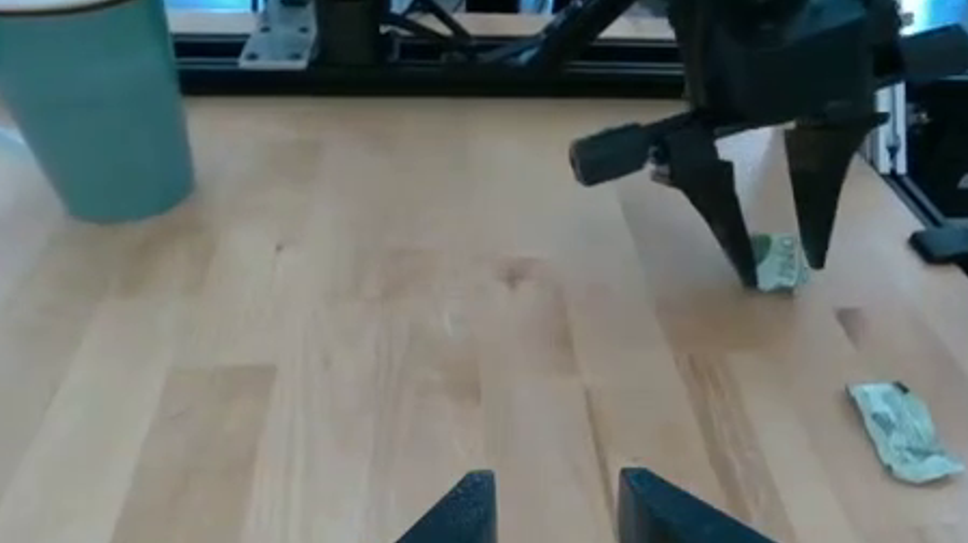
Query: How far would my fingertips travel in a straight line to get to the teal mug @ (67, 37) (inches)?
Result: 13.6 inches
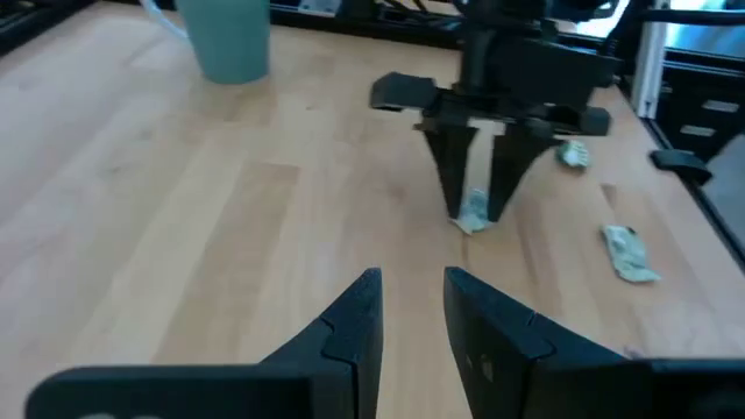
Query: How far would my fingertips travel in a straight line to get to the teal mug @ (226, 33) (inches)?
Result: 14.3 inches
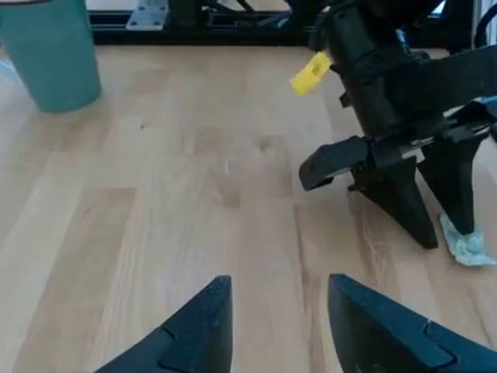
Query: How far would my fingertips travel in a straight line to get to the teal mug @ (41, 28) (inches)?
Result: 14.7 inches
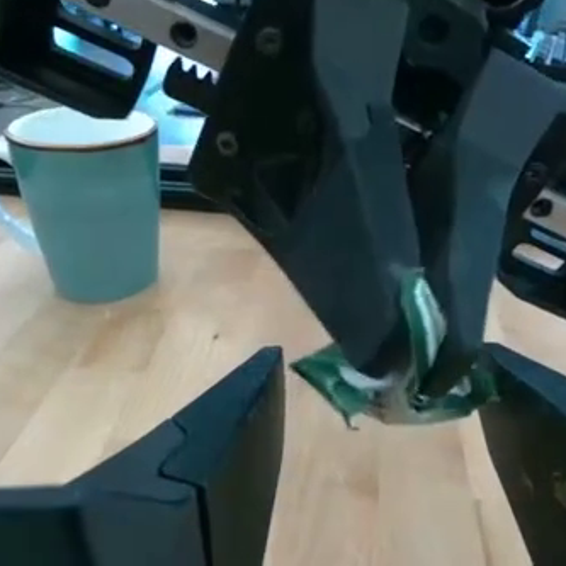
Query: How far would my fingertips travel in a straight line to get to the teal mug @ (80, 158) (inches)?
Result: 11.3 inches
